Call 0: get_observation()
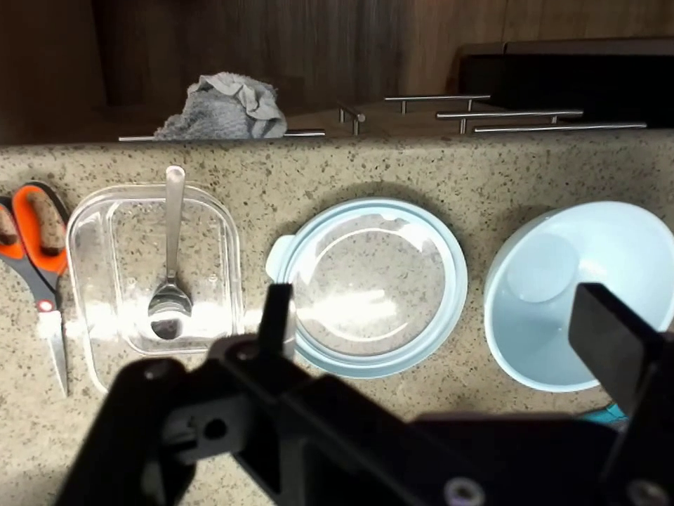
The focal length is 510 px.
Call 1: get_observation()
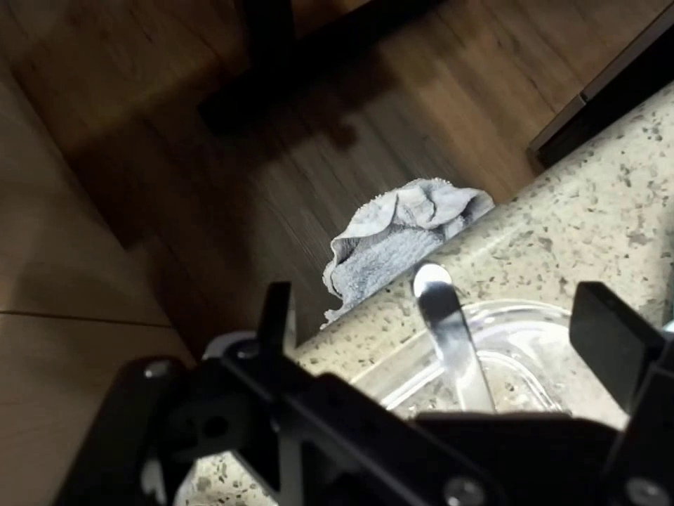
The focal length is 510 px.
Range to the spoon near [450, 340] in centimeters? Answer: 16.0 cm
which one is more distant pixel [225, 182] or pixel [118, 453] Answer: pixel [225, 182]
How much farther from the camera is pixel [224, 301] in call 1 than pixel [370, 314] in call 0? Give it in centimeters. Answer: 54.4 cm
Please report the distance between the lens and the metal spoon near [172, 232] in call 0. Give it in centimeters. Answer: 41.8 cm
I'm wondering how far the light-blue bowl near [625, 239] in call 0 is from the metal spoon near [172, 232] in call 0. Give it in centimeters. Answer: 39.8 cm
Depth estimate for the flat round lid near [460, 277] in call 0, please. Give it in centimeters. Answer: 50.2 cm
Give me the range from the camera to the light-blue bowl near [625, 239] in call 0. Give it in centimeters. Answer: 46.7 cm
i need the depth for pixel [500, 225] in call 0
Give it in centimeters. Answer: 50.3 cm
